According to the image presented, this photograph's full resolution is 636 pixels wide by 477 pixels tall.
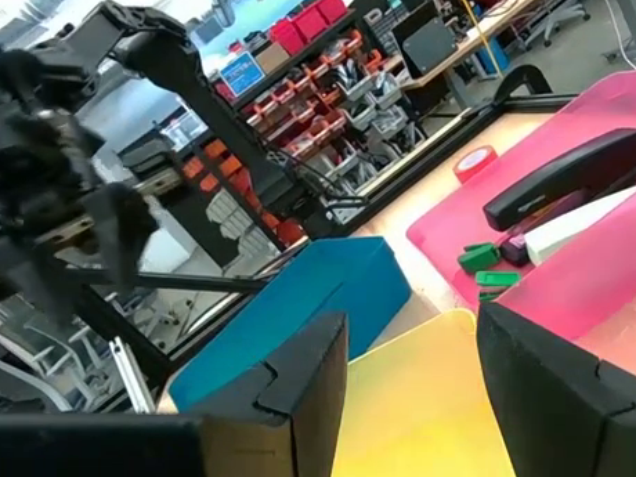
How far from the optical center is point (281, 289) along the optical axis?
1.905 feet

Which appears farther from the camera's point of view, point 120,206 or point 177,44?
point 177,44

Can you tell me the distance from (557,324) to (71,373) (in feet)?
13.180

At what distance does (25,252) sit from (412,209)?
1.564 ft

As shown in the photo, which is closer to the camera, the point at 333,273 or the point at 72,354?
the point at 333,273

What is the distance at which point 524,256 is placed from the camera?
0.369 meters

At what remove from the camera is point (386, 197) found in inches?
29.18

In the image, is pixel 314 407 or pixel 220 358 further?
pixel 220 358

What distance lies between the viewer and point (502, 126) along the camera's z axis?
2.227 ft

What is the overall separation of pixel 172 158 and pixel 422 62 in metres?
2.296

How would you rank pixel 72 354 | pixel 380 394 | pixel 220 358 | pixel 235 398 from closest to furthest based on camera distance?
pixel 235 398 < pixel 380 394 < pixel 220 358 < pixel 72 354

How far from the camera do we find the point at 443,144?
29.53 inches

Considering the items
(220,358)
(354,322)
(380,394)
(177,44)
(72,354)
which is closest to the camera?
(380,394)

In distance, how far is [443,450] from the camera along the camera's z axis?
0.921 ft

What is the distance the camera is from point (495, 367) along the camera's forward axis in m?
0.089

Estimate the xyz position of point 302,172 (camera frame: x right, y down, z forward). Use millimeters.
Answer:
(-24, -109, 745)

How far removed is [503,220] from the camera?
367mm

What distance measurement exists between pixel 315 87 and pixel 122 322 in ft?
6.219

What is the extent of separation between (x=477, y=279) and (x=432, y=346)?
10.4 cm

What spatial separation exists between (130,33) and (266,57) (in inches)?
73.92

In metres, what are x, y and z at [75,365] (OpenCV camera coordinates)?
(-1.842, 0.976, 3.629)

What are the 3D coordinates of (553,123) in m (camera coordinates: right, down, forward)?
(0.228, -0.111, 0.411)

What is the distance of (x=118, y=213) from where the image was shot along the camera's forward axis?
32.9 cm
